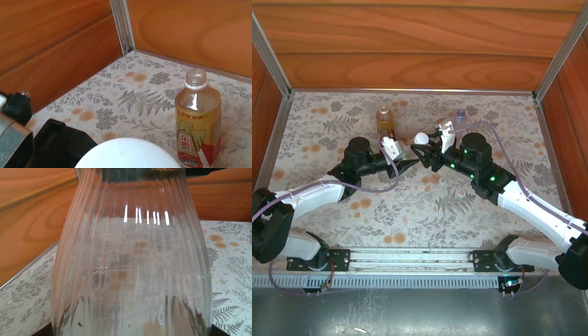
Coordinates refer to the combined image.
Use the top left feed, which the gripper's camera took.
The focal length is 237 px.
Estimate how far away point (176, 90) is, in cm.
59.9
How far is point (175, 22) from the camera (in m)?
0.678
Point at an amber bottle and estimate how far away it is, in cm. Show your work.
Location: (197, 119)
Opposite edges: (176, 118), (221, 118)
Size in the image = 221 − 176 = 45 px
Physical size ≈ 6.5 cm
Depth = focal length × physical size ÷ size in the image = 237 × 6.5 ÷ 45 = 34.2 cm
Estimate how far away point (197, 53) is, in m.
0.674
